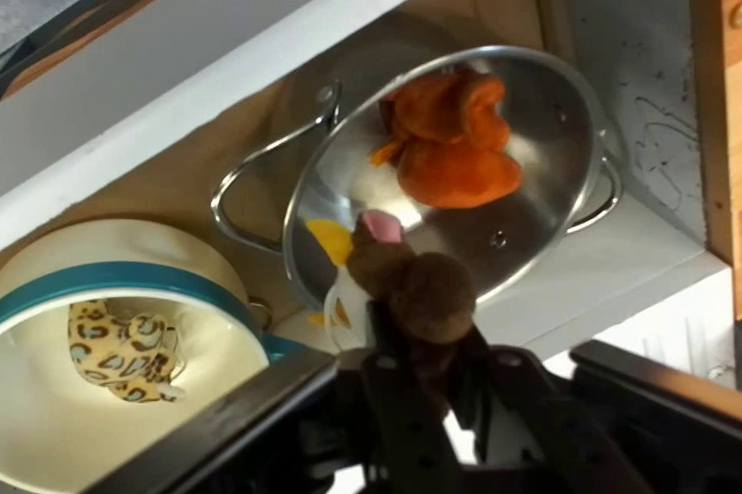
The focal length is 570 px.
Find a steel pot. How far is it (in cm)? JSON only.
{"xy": [537, 223], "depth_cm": 24.3}
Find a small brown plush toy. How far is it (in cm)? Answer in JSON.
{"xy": [433, 297], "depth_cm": 14.2}
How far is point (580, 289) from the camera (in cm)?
24.3
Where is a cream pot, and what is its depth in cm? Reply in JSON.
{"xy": [31, 438], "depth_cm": 24.9}
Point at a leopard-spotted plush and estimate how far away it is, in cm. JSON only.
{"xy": [121, 354], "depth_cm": 24.4}
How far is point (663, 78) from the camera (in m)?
0.18
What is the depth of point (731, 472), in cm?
10.2
